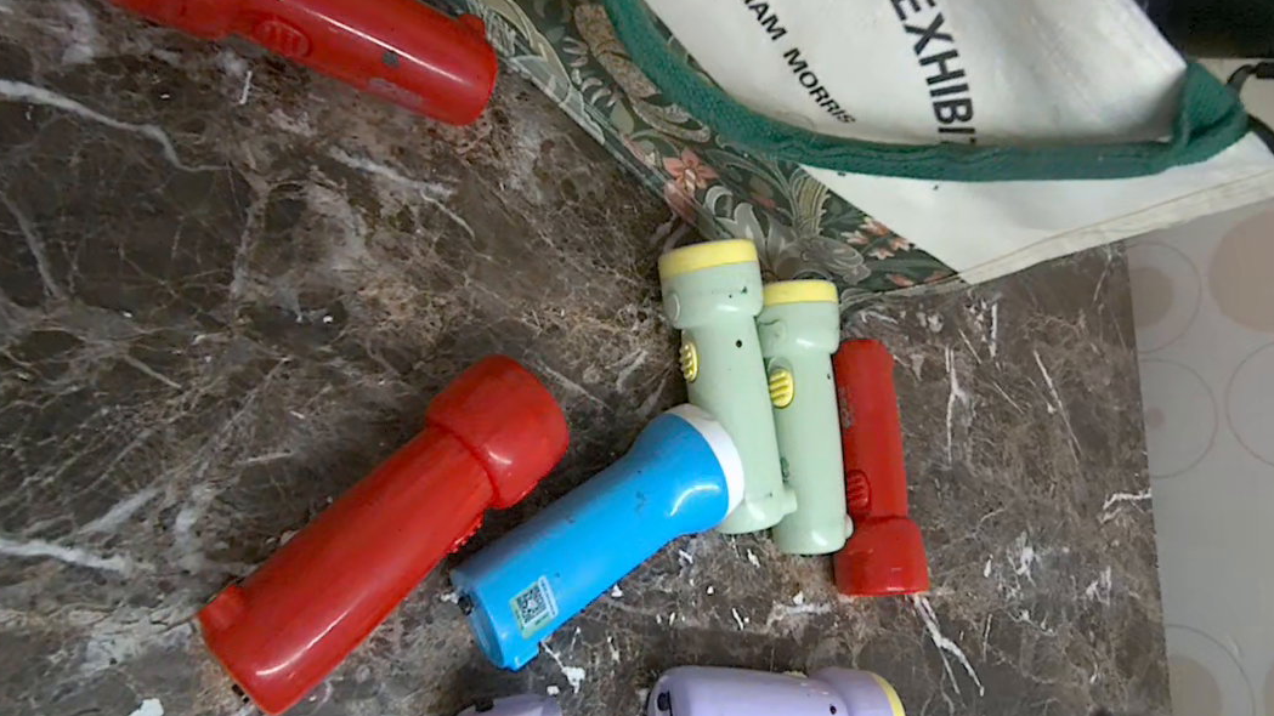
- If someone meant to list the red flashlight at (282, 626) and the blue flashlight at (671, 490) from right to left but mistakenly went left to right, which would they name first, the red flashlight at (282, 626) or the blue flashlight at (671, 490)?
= the red flashlight
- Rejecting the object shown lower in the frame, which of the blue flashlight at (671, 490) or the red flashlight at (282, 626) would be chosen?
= the blue flashlight
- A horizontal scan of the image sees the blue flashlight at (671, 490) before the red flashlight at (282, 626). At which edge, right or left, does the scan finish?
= left
